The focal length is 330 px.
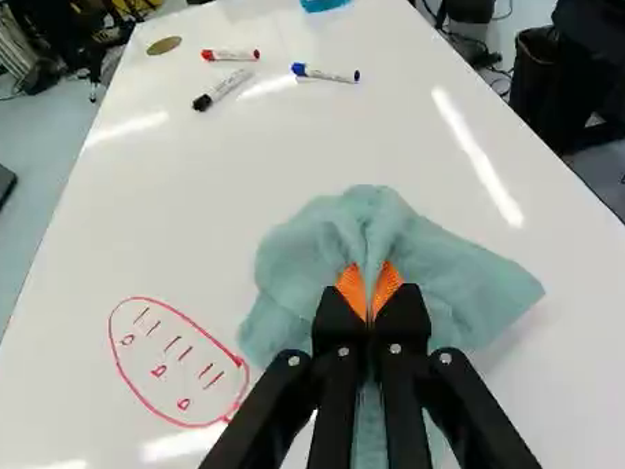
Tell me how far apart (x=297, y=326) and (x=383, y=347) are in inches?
3.36

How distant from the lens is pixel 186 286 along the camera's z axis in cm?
34.1

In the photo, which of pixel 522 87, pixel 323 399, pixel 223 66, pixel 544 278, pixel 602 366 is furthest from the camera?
pixel 522 87

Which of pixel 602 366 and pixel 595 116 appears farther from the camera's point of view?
pixel 595 116

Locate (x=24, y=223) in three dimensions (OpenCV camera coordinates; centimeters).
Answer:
(-143.9, -6.2, 190.3)

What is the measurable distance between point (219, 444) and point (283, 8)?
2.669 feet

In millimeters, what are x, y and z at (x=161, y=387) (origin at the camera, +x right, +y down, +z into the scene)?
(-117, 121, 289)

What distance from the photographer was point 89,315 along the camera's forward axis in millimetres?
351

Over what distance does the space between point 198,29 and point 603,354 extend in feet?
2.87

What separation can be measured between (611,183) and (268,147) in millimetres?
1343

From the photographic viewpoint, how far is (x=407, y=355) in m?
0.12

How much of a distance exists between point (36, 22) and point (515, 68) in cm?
347.3

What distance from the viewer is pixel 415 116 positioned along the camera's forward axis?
0.40 metres

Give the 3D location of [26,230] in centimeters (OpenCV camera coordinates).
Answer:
(-139.3, -2.6, 186.0)

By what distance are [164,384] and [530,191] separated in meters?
0.37

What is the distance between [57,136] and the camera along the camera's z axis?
7.903 feet

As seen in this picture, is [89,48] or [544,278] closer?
[544,278]

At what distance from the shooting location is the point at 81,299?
1.201ft

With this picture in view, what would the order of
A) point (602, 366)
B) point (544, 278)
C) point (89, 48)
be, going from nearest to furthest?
point (602, 366)
point (544, 278)
point (89, 48)

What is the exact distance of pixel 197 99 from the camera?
1.725 feet

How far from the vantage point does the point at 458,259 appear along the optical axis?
0.652 feet

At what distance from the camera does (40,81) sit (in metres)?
3.04

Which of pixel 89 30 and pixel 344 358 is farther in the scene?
pixel 89 30
